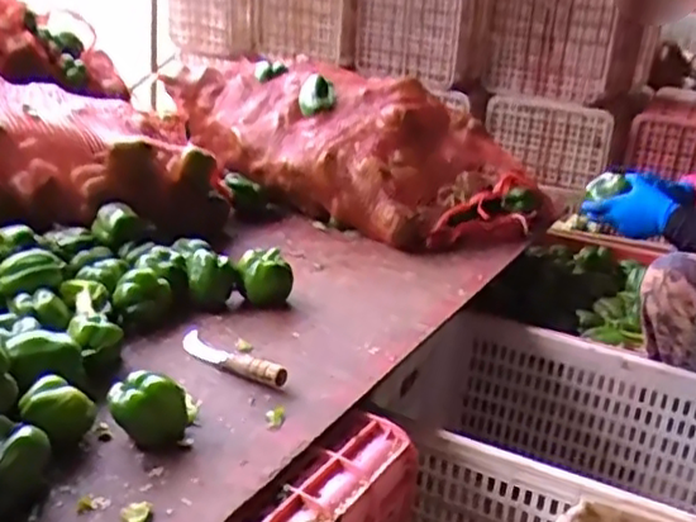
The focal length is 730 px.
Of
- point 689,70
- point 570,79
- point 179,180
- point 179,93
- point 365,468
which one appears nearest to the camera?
point 365,468

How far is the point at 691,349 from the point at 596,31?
1044 millimetres

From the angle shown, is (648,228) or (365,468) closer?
(365,468)

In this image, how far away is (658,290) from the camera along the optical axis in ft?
3.601

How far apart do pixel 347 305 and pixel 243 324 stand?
0.153 m

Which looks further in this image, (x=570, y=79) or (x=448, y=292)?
(x=570, y=79)

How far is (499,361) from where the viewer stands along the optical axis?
50.66 inches

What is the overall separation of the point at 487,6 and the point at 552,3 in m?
0.182

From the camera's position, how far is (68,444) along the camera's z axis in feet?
2.477

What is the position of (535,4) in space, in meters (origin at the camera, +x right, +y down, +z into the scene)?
(0.537, -0.732, 2.082)

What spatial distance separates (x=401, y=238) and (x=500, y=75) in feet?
2.935

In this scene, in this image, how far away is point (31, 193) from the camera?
1.152 m

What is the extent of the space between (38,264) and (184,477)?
0.424m

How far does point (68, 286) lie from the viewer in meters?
1.012

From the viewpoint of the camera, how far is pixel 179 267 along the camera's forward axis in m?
1.066

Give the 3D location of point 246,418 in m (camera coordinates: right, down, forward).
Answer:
(-0.116, 0.180, 0.831)

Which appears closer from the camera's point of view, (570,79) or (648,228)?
(648,228)

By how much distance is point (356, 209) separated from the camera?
135.6cm

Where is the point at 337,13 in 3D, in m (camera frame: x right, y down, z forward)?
(-0.033, -0.755, 2.225)

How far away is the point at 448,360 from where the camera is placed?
4.273 ft

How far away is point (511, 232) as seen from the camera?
1417 mm

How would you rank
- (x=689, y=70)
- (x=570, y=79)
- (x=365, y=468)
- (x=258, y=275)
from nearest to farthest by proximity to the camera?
(x=365, y=468)
(x=258, y=275)
(x=570, y=79)
(x=689, y=70)

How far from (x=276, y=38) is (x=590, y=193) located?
1379 millimetres
